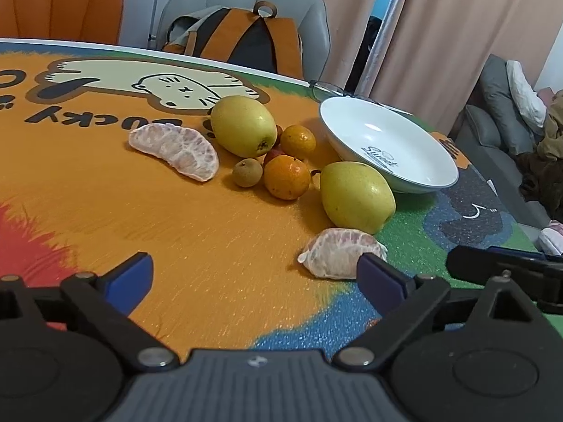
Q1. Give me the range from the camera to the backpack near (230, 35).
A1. 0.796 m

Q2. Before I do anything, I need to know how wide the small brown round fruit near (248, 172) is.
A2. 0.027 m

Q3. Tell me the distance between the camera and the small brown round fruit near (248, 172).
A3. 0.310 m

